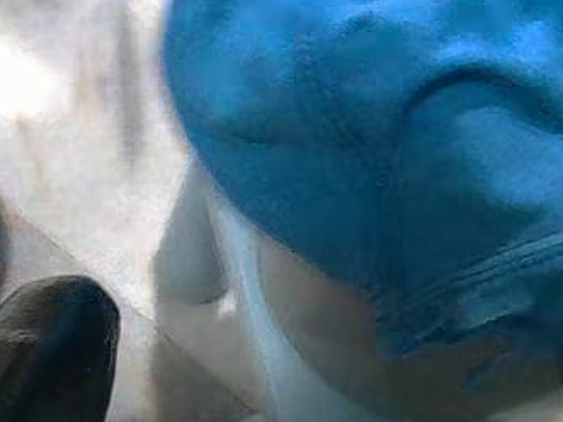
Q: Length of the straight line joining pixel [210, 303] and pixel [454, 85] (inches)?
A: Approximately 24 inches.
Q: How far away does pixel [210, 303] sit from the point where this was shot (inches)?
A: Approximately 29 inches.
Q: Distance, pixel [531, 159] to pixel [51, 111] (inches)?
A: Approximately 28 inches.
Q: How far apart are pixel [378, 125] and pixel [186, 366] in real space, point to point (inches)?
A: Approximately 23 inches.
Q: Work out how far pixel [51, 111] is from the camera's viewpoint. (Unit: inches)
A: Approximately 32 inches.
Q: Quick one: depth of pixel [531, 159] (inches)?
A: Approximately 7 inches.
